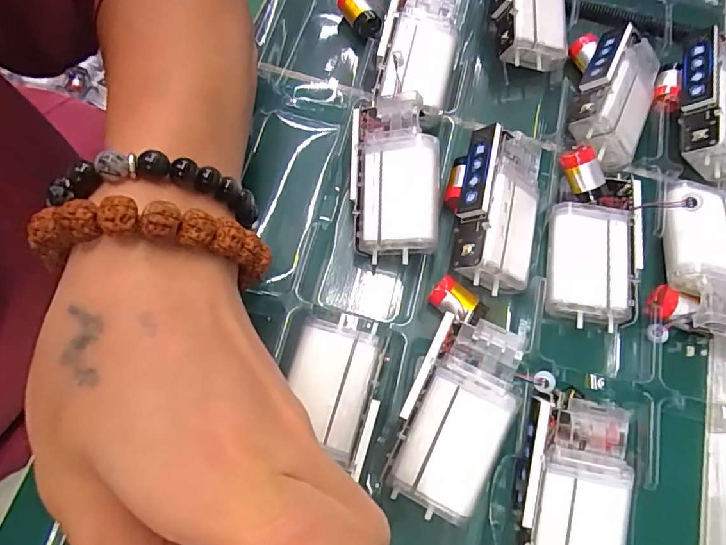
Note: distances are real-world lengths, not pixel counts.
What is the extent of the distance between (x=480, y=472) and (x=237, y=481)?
0.377 feet

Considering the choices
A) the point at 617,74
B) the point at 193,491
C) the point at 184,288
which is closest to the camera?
the point at 193,491

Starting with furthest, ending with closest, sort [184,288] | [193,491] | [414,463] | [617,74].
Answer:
[617,74] > [414,463] > [184,288] > [193,491]

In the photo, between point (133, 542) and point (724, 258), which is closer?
point (133, 542)

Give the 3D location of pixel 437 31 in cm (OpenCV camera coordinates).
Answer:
(4.3, -13.9, 26.7)

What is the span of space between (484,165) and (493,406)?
4.43 inches

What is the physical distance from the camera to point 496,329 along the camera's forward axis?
21.1cm

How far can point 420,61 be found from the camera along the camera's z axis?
0.289 metres

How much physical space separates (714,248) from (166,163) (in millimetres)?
248

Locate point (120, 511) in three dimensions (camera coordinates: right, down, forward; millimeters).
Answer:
(-63, 62, 138)

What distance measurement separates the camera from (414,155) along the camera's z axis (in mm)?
235

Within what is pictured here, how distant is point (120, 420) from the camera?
129mm

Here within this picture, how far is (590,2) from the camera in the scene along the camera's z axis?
297 millimetres

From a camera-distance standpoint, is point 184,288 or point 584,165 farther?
point 584,165

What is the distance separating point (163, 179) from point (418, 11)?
184mm

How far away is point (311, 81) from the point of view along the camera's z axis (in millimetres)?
284

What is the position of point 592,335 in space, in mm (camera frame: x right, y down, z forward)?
(123, 33, 257)

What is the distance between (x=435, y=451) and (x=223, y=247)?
4.75 inches

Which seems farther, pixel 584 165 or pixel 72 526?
pixel 584 165

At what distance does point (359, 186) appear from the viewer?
0.812 feet

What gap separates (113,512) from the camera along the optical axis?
0.453 ft

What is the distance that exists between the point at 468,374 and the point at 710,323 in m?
0.115

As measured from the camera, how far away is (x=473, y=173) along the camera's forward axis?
0.780ft
